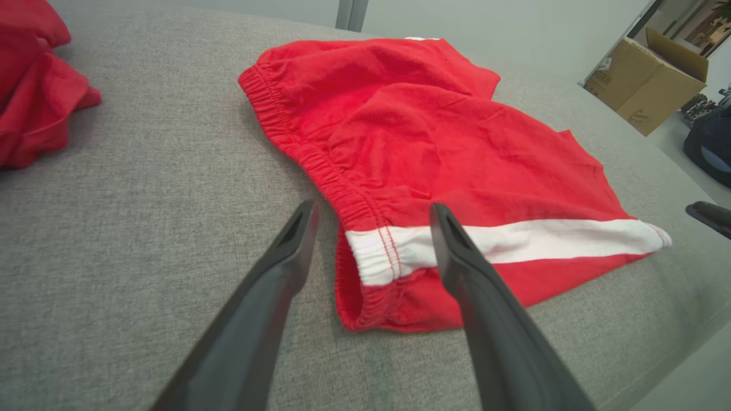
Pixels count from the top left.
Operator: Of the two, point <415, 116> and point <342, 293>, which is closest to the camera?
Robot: point <342, 293>
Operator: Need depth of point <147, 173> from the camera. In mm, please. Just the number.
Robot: 138
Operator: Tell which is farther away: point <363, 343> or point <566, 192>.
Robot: point <566, 192>
